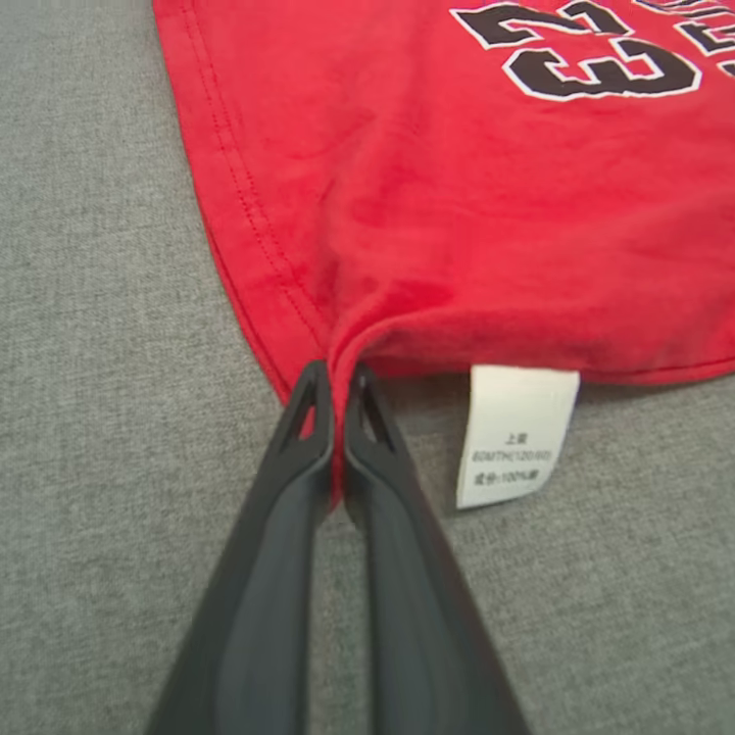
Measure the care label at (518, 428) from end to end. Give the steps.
Real span ≈ 3.1 cm
Edge pixels: (510, 500), (526, 369)
Span in the image = √((526 − 510)² + (500 − 369)²) = 132 px
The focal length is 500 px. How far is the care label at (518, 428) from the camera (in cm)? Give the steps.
Depth = focal length × real span / span in the image = 500 × 3.1 / 132 = 11.7 cm
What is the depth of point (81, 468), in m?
0.114
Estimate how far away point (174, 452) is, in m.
0.117
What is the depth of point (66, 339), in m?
0.131
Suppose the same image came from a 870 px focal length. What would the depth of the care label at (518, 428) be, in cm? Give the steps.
Depth = focal length × real span / span in the image = 870 × 3.1 / 132 = 20.4 cm
